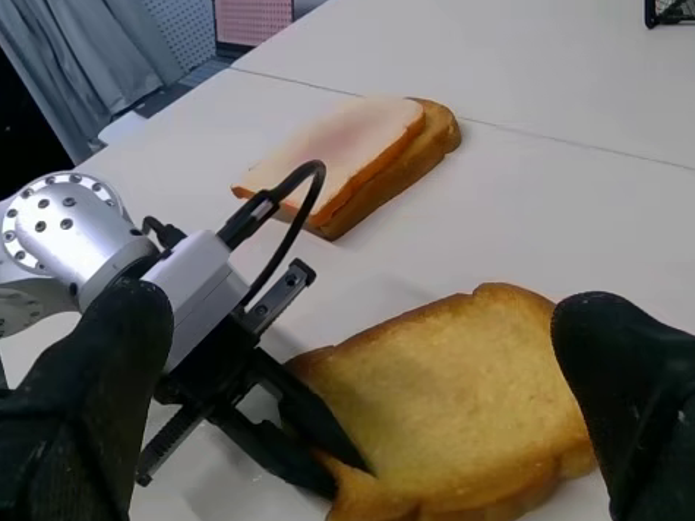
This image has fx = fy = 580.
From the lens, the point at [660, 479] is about 7.5 cm away.
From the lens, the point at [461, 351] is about 27.2 cm away.
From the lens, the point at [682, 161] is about 33.4 cm away.
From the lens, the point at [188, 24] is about 138.2 cm away.
